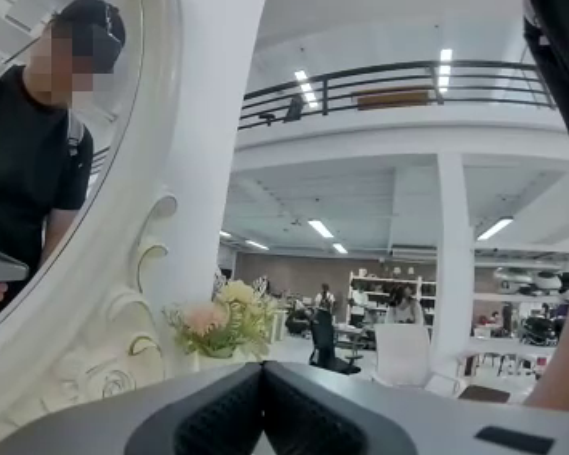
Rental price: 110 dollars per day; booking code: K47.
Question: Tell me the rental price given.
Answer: 110 dollars per day

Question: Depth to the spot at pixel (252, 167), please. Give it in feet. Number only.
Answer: 9.2

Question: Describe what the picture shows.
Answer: A gripper's view of a large, bright workspace with an ornate white mirror reflecting a person in a black cap, a bunch of flowers, chairs, shelves and an upper level with a dark railing.

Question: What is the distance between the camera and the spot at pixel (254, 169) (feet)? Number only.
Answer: 9.3

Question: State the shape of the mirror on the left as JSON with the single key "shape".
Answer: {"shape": "oval"}

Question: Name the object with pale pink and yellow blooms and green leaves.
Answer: It is a bunch of flowers.

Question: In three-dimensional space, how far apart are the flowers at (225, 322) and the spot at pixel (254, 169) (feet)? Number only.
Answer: 8.7

